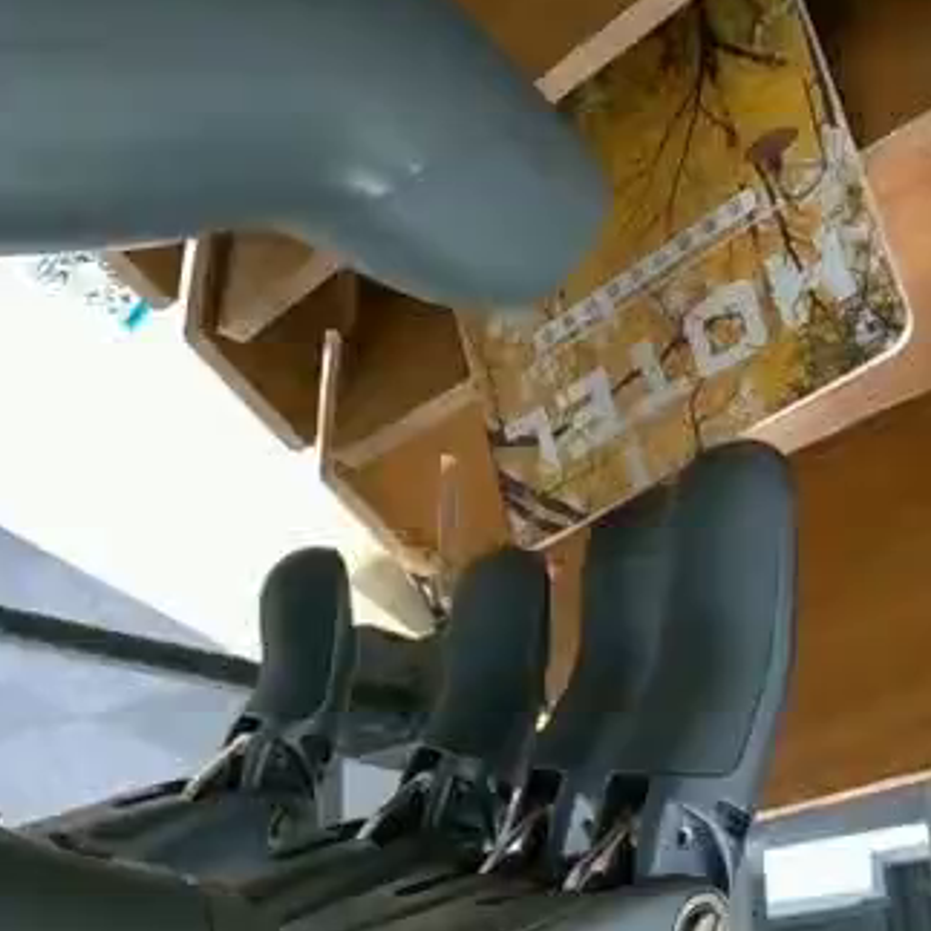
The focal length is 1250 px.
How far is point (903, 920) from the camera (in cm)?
345.2
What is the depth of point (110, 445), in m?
0.336
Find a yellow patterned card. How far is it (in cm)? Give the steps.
Position in the image: (730, 304)
Opposite edges: (471, 348), (849, 138)
Apparent size = √((849 - 471)² + (348 - 138)²) = 432 px
Actual size ≈ 5.1 cm
Distance from the camera = focal length × actual size / apparent size = 1250 × 5.1 / 432 = 14.8 cm
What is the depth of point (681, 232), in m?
0.136
